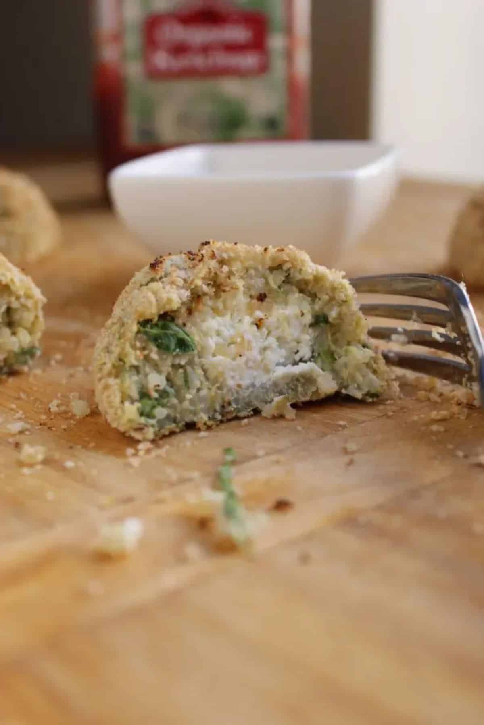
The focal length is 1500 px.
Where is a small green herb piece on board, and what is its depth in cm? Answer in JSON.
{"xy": [232, 502], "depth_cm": 26.5}
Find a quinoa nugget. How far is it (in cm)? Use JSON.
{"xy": [229, 339], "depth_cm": 30.8}
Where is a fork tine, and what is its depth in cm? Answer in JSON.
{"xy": [405, 285], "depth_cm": 32.3}
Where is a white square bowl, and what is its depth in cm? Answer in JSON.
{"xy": [257, 194], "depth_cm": 40.0}
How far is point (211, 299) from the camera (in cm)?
30.7
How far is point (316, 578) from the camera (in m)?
0.244
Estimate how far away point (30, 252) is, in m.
0.477
